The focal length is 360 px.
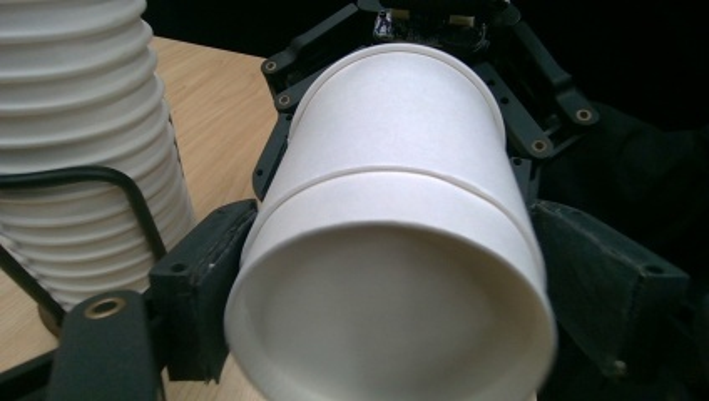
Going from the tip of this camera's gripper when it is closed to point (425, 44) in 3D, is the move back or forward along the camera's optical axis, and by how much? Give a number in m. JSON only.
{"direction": "forward", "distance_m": 0.035}

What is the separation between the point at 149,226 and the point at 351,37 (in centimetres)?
13.3

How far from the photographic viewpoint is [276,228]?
6.7 centimetres

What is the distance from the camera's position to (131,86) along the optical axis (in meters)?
0.147

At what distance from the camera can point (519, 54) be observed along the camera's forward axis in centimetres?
14.9

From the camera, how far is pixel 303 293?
7.3 cm

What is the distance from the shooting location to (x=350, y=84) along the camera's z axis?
0.305ft

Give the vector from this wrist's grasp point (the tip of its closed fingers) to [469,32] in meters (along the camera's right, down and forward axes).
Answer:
(0.037, -0.076, 0.033)

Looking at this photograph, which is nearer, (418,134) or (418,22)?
(418,134)

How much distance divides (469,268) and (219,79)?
50.7cm

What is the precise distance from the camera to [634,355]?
0.068 m

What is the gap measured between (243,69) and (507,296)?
0.539 metres

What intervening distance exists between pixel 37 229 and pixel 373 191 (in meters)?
0.173

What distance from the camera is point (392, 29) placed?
153 mm

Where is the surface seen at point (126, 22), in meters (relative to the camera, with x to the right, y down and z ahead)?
(-0.088, -0.069, 0.139)

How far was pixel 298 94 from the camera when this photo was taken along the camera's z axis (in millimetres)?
152

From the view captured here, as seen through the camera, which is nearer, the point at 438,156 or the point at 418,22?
the point at 438,156

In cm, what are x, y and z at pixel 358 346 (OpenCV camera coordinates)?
(0.1, 3.2, 7.9)

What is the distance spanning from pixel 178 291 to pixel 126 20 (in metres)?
0.125

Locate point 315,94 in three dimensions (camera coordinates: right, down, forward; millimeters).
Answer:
(-12, -31, 107)

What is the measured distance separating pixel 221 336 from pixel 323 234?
3.7cm

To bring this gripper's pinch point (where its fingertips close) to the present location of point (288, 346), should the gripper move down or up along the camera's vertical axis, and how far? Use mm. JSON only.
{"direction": "down", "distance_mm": 25}

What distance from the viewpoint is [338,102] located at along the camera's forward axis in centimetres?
8.9

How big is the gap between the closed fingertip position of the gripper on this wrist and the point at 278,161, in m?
0.056

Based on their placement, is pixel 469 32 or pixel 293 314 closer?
pixel 293 314
